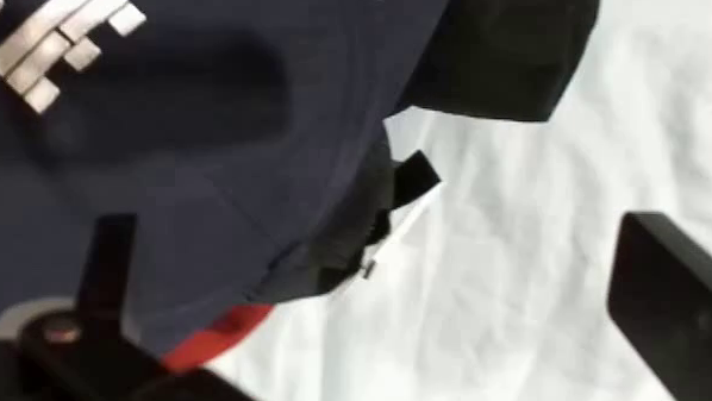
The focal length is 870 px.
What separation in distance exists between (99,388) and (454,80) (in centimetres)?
29.1

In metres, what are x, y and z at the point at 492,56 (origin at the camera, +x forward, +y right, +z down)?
(0.365, 0.054, -0.059)

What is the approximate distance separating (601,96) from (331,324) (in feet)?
0.612

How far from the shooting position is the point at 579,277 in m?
0.549

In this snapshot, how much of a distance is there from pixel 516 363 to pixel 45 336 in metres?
0.478

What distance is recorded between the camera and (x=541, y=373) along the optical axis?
576mm

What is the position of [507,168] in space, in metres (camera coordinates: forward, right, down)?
(0.482, 0.079, -0.018)

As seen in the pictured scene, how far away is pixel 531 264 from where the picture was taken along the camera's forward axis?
52.4 cm

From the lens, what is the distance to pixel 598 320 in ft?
1.890

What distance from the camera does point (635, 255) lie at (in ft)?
0.536

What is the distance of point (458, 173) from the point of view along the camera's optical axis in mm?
470

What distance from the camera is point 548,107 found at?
409 millimetres

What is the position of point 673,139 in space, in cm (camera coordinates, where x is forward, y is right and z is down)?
(51.9, 17.3, -3.5)

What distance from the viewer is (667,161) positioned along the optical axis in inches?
20.71

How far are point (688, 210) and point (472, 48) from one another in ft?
0.835

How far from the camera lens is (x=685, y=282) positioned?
14.7 centimetres

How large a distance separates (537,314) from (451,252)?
0.088m

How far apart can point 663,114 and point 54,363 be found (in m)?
0.455
